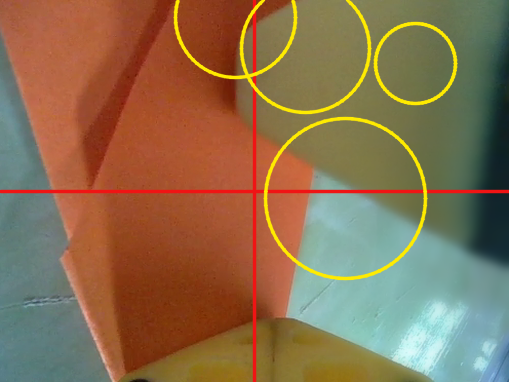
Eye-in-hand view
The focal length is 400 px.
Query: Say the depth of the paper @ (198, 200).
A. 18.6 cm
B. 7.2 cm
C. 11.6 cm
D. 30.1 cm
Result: B
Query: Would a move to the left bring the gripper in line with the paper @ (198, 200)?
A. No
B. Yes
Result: B
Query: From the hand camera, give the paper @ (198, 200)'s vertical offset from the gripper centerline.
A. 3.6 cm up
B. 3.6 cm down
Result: A
